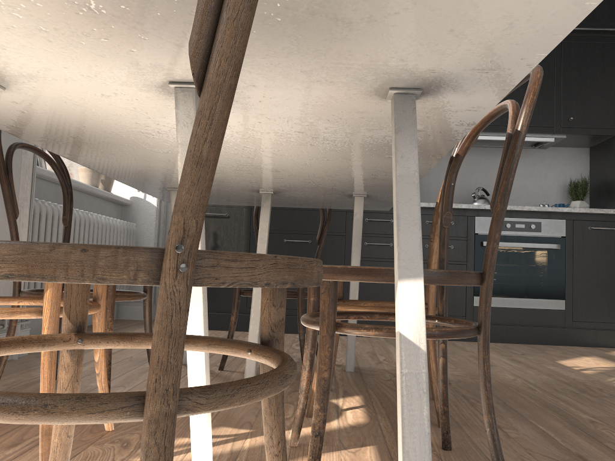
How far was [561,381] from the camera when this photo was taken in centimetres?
233

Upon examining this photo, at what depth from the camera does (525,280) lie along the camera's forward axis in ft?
12.1

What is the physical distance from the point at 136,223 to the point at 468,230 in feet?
8.42

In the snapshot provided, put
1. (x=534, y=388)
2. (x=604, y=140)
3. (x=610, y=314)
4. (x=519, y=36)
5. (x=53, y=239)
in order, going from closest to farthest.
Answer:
(x=519, y=36) → (x=534, y=388) → (x=53, y=239) → (x=610, y=314) → (x=604, y=140)

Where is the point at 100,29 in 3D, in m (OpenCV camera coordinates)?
(-0.28, -0.28, 0.72)

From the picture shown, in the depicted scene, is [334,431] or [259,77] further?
[334,431]

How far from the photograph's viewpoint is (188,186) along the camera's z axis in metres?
0.38

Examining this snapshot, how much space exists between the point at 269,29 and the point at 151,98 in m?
0.39

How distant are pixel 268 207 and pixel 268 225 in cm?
8

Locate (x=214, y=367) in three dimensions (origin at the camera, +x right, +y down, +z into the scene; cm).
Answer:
(-41, 58, 235)

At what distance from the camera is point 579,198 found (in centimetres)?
414

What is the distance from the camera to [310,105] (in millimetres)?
1005

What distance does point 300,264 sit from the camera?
0.50 metres

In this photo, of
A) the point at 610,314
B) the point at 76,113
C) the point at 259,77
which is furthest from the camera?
the point at 610,314

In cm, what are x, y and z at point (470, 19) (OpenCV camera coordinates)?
(20, -26, 65)

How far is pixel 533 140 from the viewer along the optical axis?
3975 mm

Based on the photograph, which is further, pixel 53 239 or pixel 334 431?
pixel 53 239

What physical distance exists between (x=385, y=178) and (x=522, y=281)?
7.73 ft

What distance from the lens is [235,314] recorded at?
230 cm

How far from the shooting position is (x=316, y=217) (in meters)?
3.76

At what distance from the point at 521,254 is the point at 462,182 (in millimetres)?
893

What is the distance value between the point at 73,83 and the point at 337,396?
1.37 metres

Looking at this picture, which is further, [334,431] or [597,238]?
[597,238]
